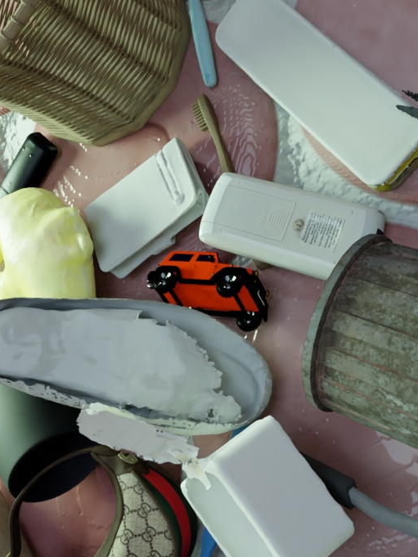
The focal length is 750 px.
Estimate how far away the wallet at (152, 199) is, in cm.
64.9
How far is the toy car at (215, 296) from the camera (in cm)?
59.0
